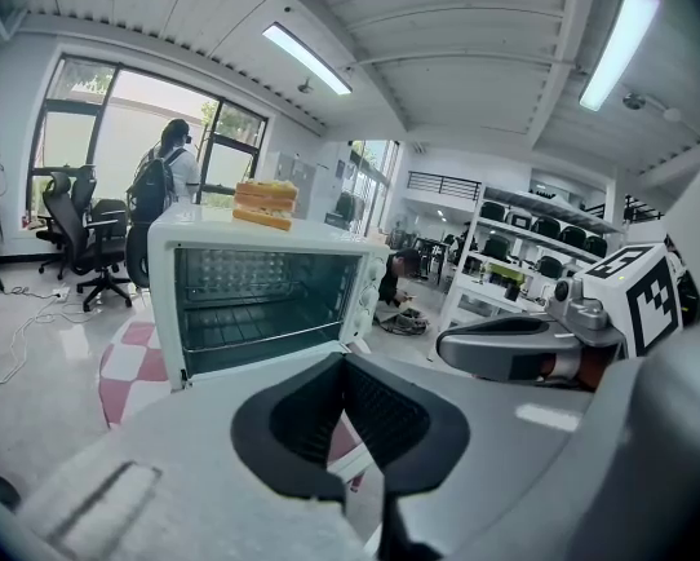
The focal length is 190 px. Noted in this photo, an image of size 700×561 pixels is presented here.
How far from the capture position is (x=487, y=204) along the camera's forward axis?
1990 millimetres

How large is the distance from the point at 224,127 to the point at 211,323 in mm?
3553

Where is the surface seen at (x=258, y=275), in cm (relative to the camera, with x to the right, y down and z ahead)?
(-24.9, -0.9, 50.3)

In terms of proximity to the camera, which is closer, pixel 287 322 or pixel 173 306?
pixel 173 306

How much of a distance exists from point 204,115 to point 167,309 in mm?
3590

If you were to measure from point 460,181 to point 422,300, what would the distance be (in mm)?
2643

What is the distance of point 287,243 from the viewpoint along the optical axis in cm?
25.7

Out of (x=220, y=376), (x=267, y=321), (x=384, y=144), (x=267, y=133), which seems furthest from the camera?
(x=384, y=144)

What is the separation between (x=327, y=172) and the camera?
370.7 cm

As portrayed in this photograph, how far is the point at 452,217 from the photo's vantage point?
3.769 meters

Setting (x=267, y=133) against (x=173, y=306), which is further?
(x=267, y=133)

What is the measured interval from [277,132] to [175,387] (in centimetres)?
388.7

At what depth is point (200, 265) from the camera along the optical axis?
385 mm

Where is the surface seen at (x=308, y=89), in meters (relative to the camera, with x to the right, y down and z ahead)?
(-0.484, -2.278, 1.667)

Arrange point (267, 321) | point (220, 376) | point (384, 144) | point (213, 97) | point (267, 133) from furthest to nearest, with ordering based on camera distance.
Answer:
point (384, 144) → point (267, 133) → point (213, 97) → point (267, 321) → point (220, 376)

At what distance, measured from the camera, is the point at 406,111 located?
2.305 metres

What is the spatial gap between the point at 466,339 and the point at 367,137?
3955 mm

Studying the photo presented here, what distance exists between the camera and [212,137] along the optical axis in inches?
84.24

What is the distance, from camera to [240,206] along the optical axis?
26.5cm

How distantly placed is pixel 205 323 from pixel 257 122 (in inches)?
153.22

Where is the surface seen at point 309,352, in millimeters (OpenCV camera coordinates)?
(-84, 152, 397)

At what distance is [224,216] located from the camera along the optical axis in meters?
0.262

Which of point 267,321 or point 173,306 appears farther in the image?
point 267,321
